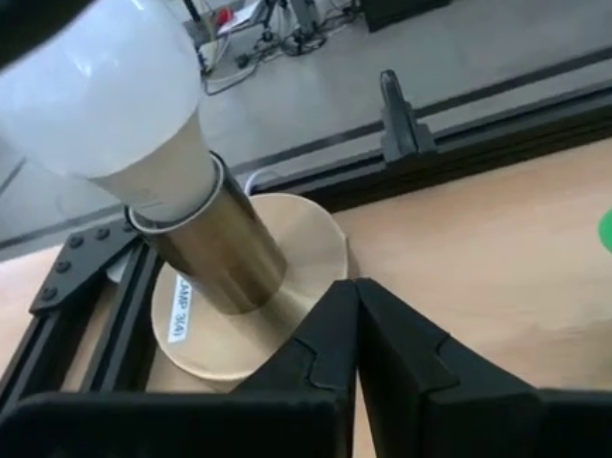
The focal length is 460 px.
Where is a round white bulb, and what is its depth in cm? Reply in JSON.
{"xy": [89, 104], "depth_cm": 11.1}
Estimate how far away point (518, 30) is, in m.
1.94
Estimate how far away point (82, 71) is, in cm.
10.9
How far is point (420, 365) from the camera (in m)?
0.07
